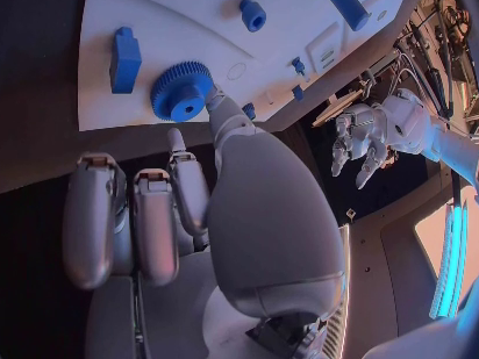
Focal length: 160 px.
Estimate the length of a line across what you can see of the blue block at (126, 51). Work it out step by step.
Actual size ≈ 3.1 cm
Edges: (122, 93), (129, 28)
Size in the image = √((129 − 122)² + (93 − 28)²) = 65 px
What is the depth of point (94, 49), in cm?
6.8
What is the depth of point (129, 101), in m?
0.12
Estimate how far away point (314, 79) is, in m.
0.28
